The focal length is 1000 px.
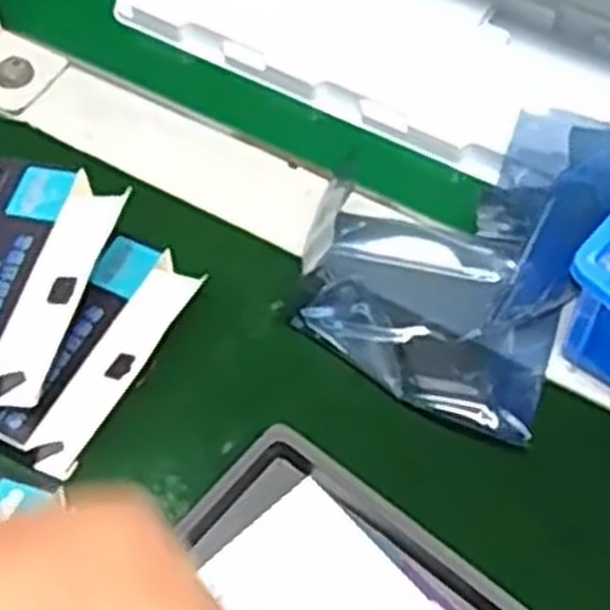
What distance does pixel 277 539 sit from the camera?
0.339m

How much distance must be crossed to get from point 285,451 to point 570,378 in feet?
0.384

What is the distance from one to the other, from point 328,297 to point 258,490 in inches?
3.60

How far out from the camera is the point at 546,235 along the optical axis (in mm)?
392

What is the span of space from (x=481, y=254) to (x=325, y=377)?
0.083 meters

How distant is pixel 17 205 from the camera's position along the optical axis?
0.378 metres

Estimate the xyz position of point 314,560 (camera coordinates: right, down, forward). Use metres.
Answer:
(0.003, 0.085, 0.336)

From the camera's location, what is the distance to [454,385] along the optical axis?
378mm

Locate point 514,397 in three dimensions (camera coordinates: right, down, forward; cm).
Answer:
(7.9, 3.5, 37.4)

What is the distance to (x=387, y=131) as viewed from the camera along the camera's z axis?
1.484 feet

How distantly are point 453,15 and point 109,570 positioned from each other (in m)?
0.357

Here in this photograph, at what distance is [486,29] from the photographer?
0.483 meters

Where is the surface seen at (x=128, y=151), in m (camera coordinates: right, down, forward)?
(-0.079, -0.069, 0.452)

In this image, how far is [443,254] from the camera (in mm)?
414

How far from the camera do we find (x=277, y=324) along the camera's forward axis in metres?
0.399

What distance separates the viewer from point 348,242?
0.418 metres
